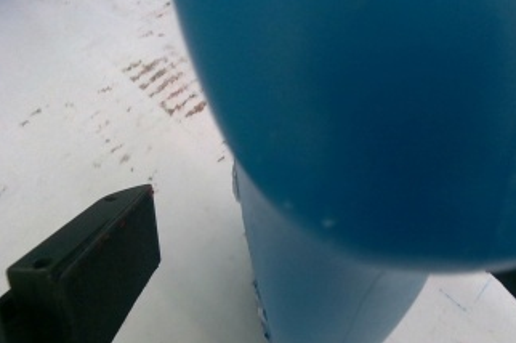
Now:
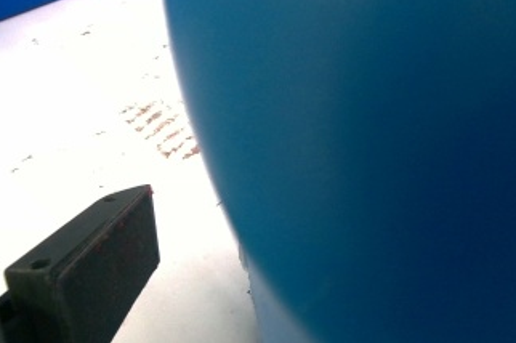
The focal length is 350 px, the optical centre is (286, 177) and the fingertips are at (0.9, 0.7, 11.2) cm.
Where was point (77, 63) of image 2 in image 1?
[81, 19]
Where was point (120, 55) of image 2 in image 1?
[124, 12]
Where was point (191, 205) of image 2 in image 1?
[193, 161]
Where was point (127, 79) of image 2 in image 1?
[131, 36]
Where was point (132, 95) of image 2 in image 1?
[136, 52]
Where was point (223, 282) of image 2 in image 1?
[222, 232]
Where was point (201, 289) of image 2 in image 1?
[201, 238]
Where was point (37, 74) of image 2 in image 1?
[42, 29]
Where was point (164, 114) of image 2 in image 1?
[167, 72]
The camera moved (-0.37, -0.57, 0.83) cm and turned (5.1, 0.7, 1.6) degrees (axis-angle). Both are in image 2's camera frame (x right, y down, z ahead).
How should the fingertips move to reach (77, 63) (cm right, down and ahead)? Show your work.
Same point in image 1: (81, 19)
Lens distortion: small
Corrected for the turn = (81, 19) rotated by (-5.1, -0.7, -1.6) degrees = (79, 60)
Disparity in y = 60 - 63 = -3 px, too small to triangulate
Depth by eye ≈ 27.8 cm
Right of the camera ≈ -16.8 cm
Down from the camera ≈ -9.2 cm
Offset = (right, down, depth) - fingertips = (-16.8, -9.2, 27.8) - (0.9, 0.7, 11.2) = (-17.7, -9.9, 16.6) cm
Is that point where the fingertips would close? no
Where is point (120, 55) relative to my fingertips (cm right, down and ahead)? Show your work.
Same point in image 1: (124, 12)
Lens distortion: small
Corrected for the turn = (124, 12) rotated by (-5.1, -0.7, -1.6) degrees = (121, 52)
Disparity in y = 52 - 55 = -3 px, too small to triangulate
Depth by eye ≈ 28.4 cm
Right of the camera = (x - centre x) · depth / focal length = (120 - 286) · 28.4 / 350 = -13.5 cm
Down from the camera = (y - centre y) · depth / focal length = (55 - 177) · 28.4 / 350 = -9.9 cm
Offset = (right, down, depth) - fingertips = (-13.5, -9.9, 28.4) - (0.9, 0.7, 11.2) = (-14.4, -10.6, 17.2) cm
Is that point where the fingertips would close? no
